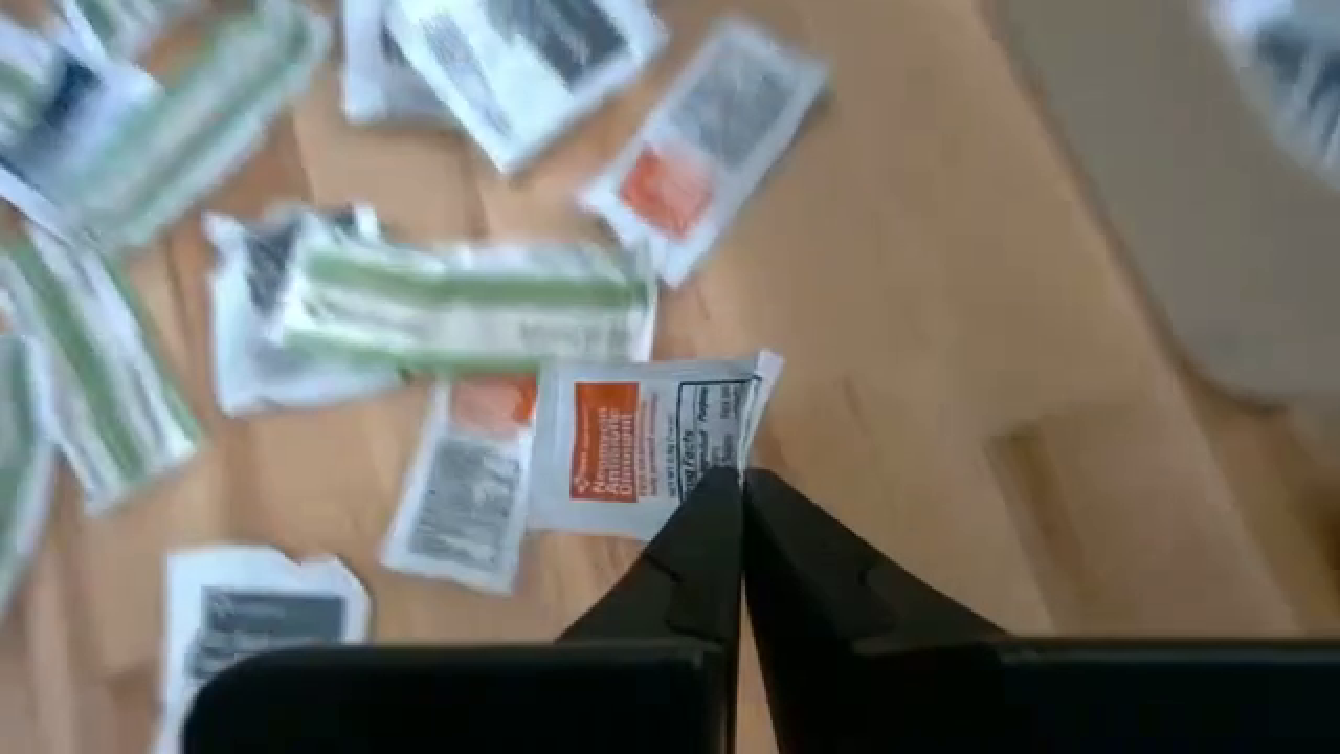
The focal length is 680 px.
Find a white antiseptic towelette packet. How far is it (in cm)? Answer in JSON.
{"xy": [524, 61], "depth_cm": 16.8}
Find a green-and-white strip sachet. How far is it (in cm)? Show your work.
Location: (122, 422)
Endpoints: (50, 380), (152, 335)
Size in the image = sqrt((152 - 50)**2 + (380 - 335)**2) = 111 px
Actual size ~ 2.9 cm
Distance = focal length * actual size / size in the image = 680 * 2.9 / 111 = 17.8 cm
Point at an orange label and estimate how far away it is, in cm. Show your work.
Location: (608, 398)
Endpoints: (604, 384), (604, 501)
Size in the image = 501 - 384 = 117 px
Actual size ~ 2.6 cm
Distance = focal length * actual size / size in the image = 680 * 2.6 / 117 = 15.1 cm
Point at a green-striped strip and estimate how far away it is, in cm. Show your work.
Location: (338, 271)
Endpoints: (302, 269), (647, 305)
Size in the image = sqrt((647 - 302)**2 + (305 - 269)**2) = 347 px
Actual size ~ 8.1 cm
Distance = focal length * actual size / size in the image = 680 * 8.1 / 347 = 15.9 cm
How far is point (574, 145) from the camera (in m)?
0.169
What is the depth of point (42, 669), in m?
0.163
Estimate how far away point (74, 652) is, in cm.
16.3
